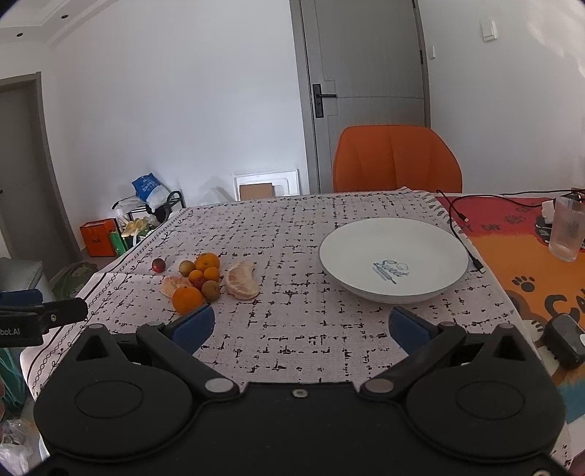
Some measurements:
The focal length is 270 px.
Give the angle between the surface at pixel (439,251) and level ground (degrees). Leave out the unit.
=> 36
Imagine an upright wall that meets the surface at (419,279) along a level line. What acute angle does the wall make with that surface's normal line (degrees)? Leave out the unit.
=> 3
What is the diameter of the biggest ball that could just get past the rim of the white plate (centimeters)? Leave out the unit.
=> 19
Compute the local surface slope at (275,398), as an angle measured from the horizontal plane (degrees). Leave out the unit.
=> 17
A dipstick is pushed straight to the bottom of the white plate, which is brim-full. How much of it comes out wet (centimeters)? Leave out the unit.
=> 3
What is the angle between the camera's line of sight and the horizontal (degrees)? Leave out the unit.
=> 27
